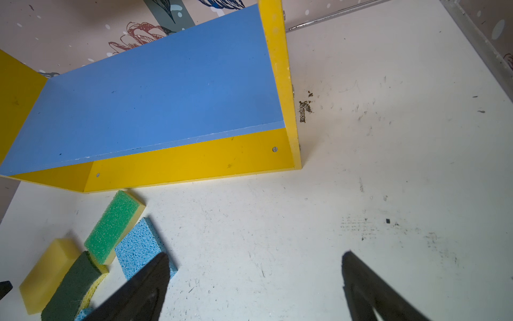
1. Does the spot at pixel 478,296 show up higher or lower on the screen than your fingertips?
Lower.
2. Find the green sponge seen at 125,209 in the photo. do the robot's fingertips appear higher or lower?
Lower.
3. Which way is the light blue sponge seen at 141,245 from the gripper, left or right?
Left.
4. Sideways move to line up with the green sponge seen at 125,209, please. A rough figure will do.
26 cm left.
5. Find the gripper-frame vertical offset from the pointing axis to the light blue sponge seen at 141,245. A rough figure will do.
19 cm down.
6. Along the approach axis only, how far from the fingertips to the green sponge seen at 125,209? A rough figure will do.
Approx. 22 cm.
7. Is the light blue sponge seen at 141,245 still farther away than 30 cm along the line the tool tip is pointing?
No.
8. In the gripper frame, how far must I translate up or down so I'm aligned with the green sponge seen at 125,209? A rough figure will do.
16 cm down.
